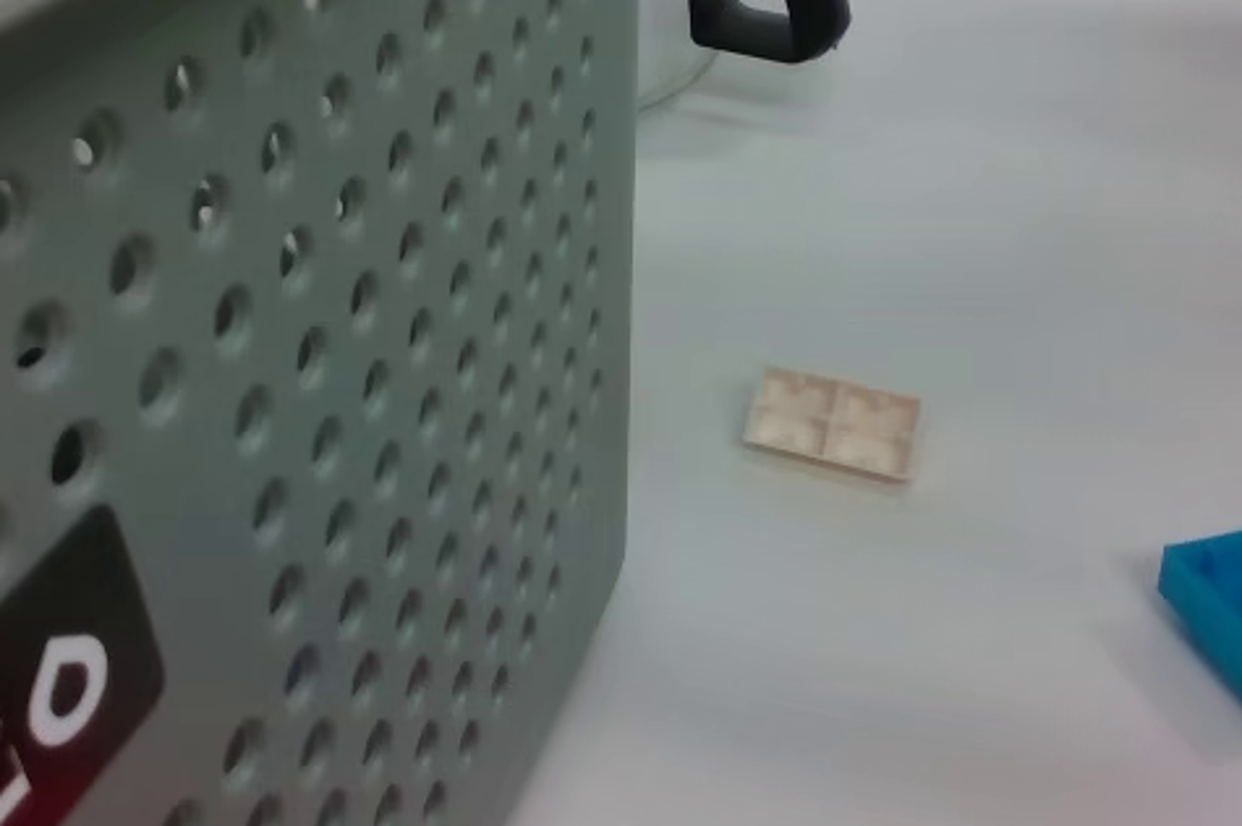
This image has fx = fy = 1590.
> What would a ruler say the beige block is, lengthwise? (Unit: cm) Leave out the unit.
3.2
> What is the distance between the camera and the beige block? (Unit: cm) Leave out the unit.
30.3
